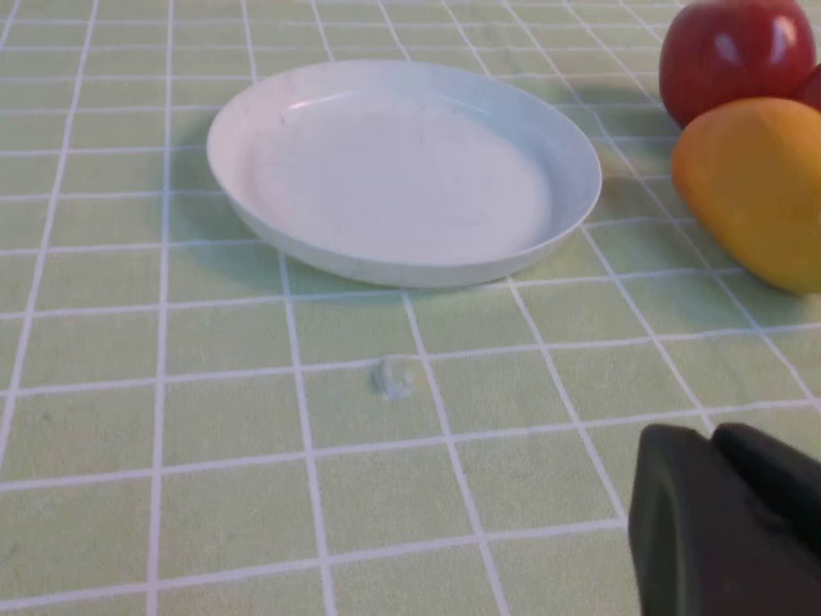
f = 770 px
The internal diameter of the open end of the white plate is 17.8 centimetres.
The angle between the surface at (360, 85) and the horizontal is 47°.
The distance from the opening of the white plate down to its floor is 1.7 centimetres.
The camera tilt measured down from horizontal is 41°.
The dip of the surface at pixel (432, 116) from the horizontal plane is 4°.
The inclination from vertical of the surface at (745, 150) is 48°.
